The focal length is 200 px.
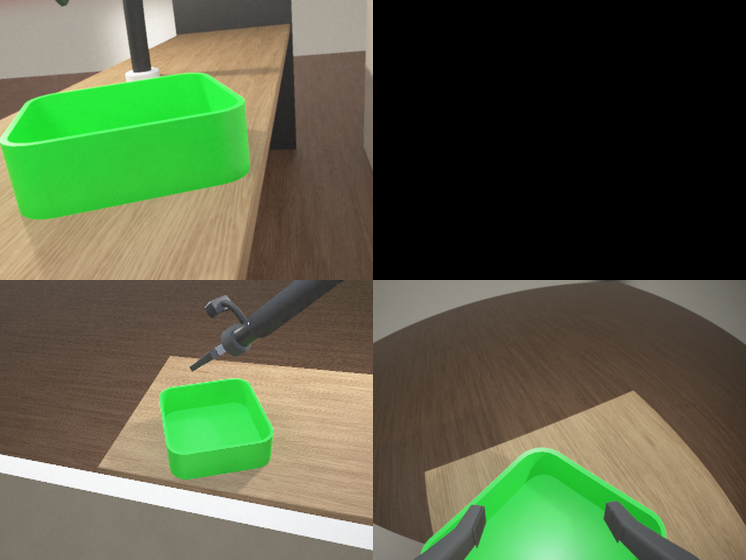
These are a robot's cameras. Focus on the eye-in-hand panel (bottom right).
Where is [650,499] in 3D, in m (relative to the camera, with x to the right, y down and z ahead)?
(0.172, 0.142, 0.331)

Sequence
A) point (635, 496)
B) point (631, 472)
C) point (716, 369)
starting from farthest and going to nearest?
point (716, 369)
point (631, 472)
point (635, 496)

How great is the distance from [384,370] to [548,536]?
2.859 m

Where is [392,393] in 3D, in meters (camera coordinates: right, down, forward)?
(-1.661, -0.271, 1.525)

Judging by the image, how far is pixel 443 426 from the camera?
1.253m

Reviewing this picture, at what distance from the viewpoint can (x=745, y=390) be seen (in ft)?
5.260

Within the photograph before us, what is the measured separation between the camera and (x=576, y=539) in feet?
0.932

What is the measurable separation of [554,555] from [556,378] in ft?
4.713

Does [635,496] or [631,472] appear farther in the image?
[631,472]

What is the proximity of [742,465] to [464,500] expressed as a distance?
1.698 m

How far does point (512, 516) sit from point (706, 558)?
37.0cm

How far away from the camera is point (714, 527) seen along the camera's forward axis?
279 mm

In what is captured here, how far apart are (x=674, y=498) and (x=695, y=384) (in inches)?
67.85

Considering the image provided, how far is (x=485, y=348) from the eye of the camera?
6.500ft

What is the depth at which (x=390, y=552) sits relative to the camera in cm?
40.7

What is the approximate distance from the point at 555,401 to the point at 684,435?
0.953 metres

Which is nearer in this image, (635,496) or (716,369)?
(635,496)

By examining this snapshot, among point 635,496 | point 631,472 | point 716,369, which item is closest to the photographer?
point 635,496

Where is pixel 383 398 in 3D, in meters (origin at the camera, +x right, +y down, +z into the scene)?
(-1.749, -0.214, 1.473)

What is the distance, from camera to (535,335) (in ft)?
7.034

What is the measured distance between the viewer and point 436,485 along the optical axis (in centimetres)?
33.3

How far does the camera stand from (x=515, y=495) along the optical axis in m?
0.332
